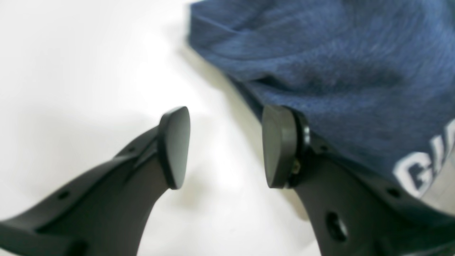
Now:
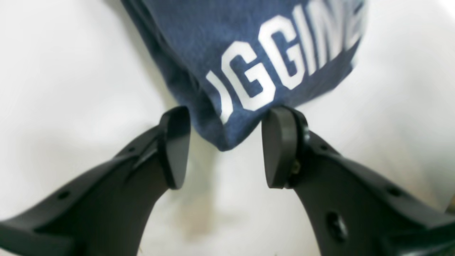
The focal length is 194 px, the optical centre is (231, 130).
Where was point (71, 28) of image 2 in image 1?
[146, 93]
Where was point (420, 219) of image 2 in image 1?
on the gripper
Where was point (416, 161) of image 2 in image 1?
out of view
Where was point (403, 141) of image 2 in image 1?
out of view
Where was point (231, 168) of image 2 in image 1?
hidden
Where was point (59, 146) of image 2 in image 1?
hidden
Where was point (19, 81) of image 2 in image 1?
[97, 150]
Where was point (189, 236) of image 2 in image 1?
out of view
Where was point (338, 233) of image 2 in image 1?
on the gripper
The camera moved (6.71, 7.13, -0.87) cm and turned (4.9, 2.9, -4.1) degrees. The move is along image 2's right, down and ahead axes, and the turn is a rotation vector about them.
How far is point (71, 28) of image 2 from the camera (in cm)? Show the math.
In image 1: (146, 93)
Lens distortion: small
With the camera's turn undone = (146, 93) rotated by (-4.9, -2.9, 4.1) degrees = (138, 103)
Parallax in y = 103 - 28 = 75 px
Pixels from centre = 103 - 130 = -27 px
Depth = (focal length × move down - pixels from centre × move ahead) / parallax = (194 × 7.13 - (-27) × (-0.87)) / 75 = (1383.22 - 23.49) / 75 = 1359.73 / 75 = 18.1 cm
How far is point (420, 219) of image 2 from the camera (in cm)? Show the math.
In image 1: it moves with the camera, so can't triangulate
Estimated depth ≈ 4.4 cm
